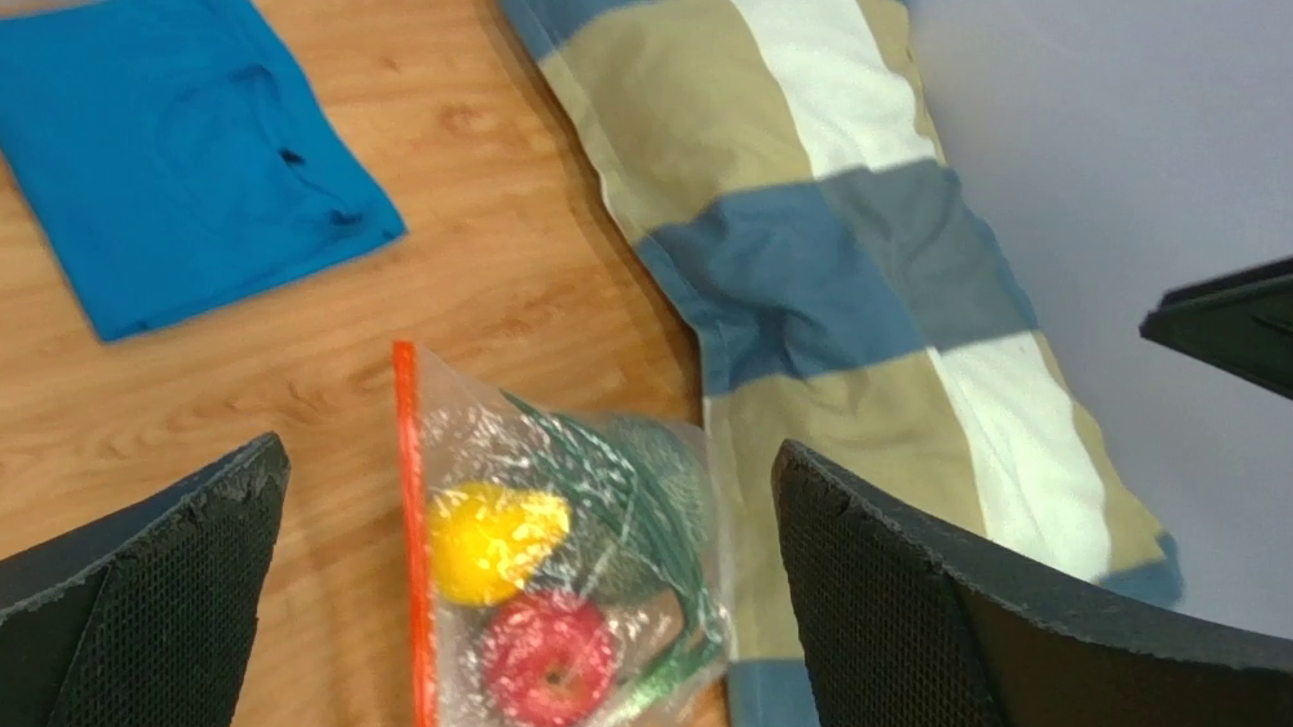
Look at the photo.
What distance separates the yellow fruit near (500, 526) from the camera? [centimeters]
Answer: Around 46.0 cm
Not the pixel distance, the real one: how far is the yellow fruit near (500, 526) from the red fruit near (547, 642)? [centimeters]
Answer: Around 6.9 cm
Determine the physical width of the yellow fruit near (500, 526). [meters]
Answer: Around 0.072 m
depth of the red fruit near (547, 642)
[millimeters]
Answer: Around 461 mm
